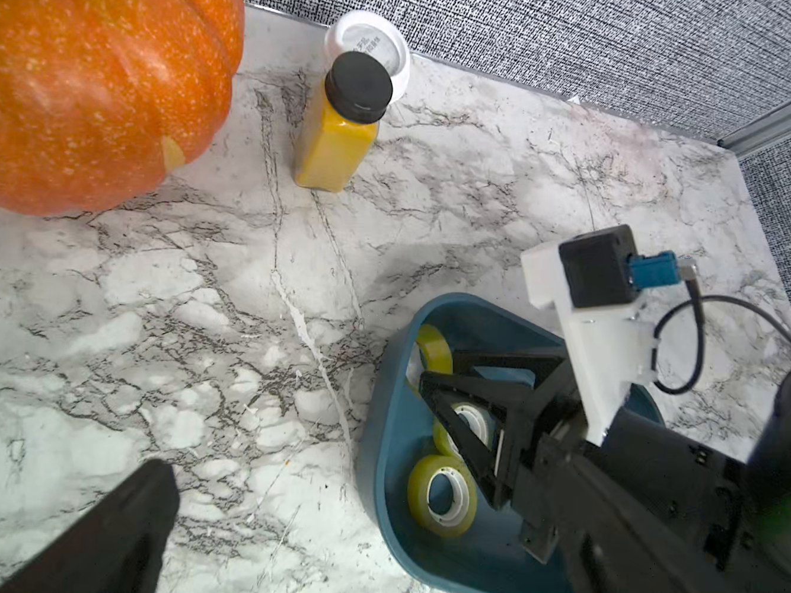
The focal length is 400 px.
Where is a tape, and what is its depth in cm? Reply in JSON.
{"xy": [446, 522], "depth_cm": 27.4}
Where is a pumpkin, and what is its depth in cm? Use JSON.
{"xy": [10, 70], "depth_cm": 15.8}
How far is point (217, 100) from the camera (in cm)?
22.7
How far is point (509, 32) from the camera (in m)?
0.45
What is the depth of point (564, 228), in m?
0.43
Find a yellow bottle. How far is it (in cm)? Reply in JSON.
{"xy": [351, 98], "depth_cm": 23.9}
